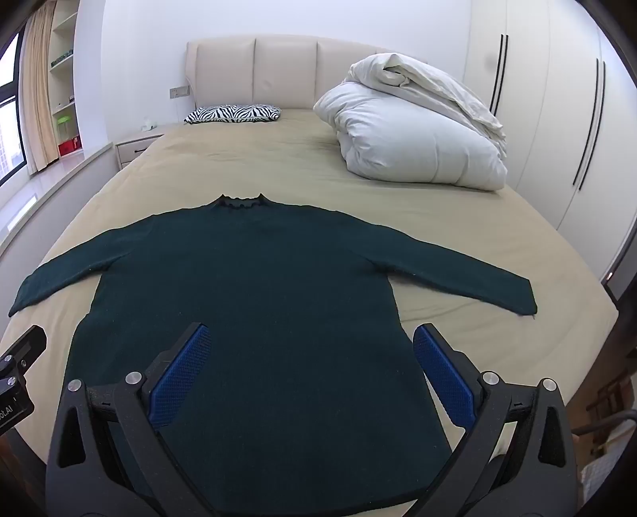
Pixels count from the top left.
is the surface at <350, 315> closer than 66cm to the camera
yes
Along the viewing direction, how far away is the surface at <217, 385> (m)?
around 0.21m
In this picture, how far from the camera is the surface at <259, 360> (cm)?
around 23cm
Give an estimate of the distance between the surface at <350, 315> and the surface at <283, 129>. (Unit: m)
around 1.04m
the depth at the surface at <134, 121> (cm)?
around 137cm
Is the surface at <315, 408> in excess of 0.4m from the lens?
no
